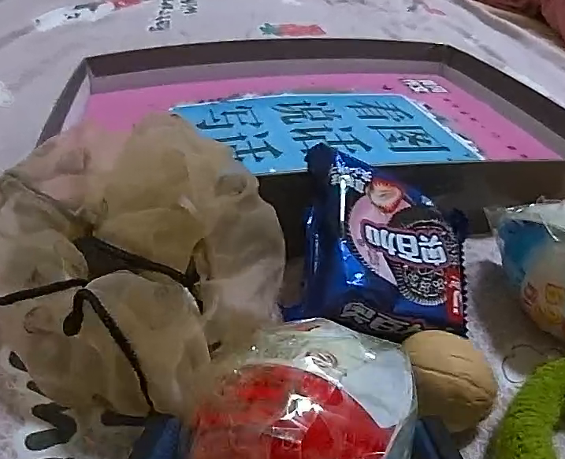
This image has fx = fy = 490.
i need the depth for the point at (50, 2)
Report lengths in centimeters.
The point at (50, 2) sits about 60.6 cm away.
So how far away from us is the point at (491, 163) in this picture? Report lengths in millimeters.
Depth: 190 mm.
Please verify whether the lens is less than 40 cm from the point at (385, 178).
yes
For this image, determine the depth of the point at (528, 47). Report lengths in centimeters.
It's about 55.1 cm away.
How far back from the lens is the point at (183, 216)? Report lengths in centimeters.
Estimated at 12.6 cm.
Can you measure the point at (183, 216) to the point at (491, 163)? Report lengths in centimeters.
Roughly 13.2 cm in a straight line.
